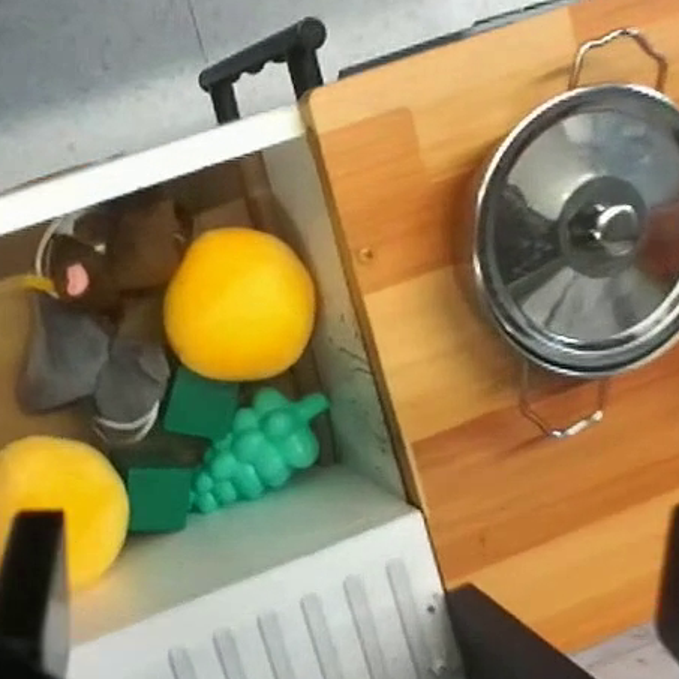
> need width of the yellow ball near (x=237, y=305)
Something like 6.0 cm.
